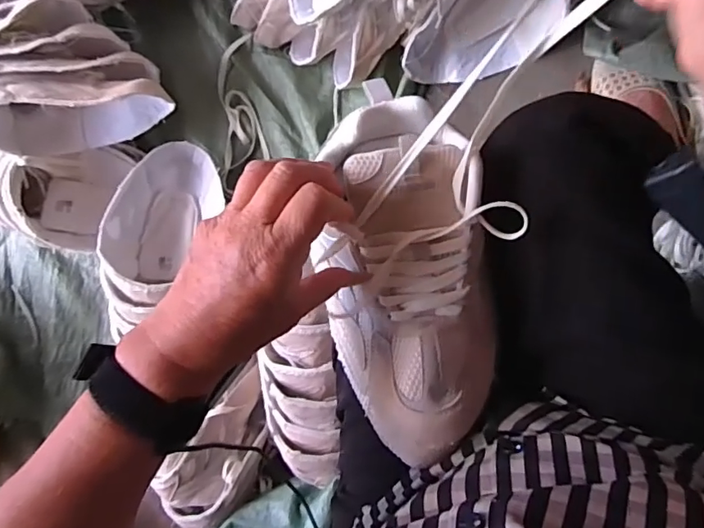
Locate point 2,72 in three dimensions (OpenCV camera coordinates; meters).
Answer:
(-0.425, -0.235, 0.674)

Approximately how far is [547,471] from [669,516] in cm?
6.8

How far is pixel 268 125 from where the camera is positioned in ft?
2.669

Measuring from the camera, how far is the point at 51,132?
79.9cm

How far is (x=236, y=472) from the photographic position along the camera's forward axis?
0.744 meters

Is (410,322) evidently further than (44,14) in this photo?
No

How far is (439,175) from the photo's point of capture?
1.095ft

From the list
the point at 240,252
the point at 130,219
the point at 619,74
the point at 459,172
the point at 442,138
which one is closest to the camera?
the point at 240,252

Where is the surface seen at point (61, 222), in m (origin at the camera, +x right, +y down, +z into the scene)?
(-0.432, -0.062, 0.813)

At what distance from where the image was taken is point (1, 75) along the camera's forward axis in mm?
672

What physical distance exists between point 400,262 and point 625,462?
0.180 metres

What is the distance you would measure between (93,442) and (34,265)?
778 mm

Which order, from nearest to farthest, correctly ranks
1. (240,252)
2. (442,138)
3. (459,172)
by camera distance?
1. (240,252)
2. (459,172)
3. (442,138)

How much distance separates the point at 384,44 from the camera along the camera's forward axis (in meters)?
0.738

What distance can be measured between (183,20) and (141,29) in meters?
0.070

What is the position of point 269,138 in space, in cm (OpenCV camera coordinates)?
(-12.6, -19.5, 81.5)

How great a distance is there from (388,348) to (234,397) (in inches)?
17.13

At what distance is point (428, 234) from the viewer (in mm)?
329

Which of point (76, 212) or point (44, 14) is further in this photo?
point (76, 212)

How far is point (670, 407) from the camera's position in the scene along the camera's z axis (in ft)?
1.140

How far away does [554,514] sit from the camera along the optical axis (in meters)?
0.235

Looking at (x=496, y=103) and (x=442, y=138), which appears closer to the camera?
(x=496, y=103)

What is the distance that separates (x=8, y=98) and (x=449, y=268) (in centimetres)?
60.7
